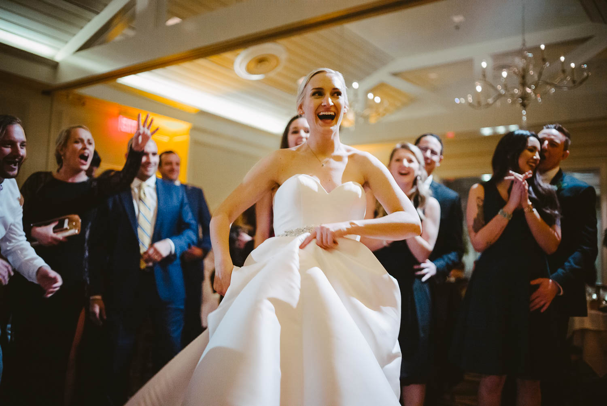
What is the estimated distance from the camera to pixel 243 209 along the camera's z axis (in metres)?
2.03

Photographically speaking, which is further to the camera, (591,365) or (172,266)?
(172,266)

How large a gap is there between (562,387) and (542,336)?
0.30 m

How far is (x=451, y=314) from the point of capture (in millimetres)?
3213

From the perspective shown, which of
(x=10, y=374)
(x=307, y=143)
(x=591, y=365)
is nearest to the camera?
(x=307, y=143)

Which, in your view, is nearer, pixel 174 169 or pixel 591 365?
pixel 591 365

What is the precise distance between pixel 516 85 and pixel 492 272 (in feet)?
5.77

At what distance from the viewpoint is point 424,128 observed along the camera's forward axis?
364 centimetres

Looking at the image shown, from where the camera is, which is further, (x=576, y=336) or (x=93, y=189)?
(x=93, y=189)

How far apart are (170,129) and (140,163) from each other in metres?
0.39

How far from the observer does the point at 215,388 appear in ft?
4.75

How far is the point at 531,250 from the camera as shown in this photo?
271 centimetres

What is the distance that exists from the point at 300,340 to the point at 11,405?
2.56 meters

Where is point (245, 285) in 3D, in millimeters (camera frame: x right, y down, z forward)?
(-222, 317, 1776)

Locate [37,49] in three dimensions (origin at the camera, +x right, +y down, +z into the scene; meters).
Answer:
(-2.11, -1.22, 3.65)

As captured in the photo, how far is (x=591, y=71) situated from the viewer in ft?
9.34

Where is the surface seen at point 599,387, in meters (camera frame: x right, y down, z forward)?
(1.60, 1.00, 2.50)

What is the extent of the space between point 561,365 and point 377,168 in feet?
5.37

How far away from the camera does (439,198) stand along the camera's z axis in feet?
10.1

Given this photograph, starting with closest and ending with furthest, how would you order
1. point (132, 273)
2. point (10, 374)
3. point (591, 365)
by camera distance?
point (591, 365) < point (10, 374) < point (132, 273)

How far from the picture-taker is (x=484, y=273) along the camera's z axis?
2809 mm

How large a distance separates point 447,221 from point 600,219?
86 centimetres

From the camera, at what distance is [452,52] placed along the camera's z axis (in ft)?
11.8
